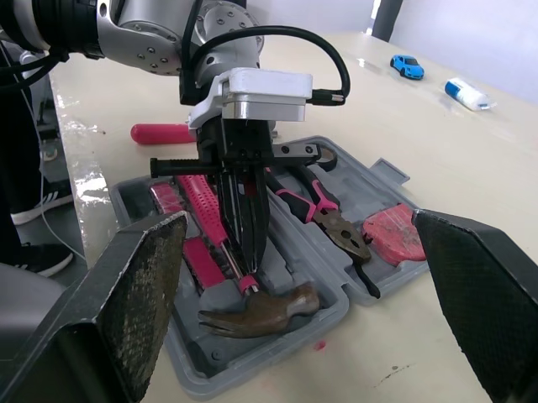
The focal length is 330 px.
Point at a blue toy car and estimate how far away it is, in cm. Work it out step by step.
Position in the image: (406, 64)
Edges: (391, 65), (423, 69)
Apparent size = √((423 - 391)² + (69 - 65)²) = 32 px
Physical size ≈ 6.8 cm
Depth = focal length × physical size / apparent size = 330 × 6.8 / 32 = 70.1 cm
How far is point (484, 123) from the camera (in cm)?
52.6
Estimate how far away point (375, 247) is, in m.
0.274
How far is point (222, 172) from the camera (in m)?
0.232
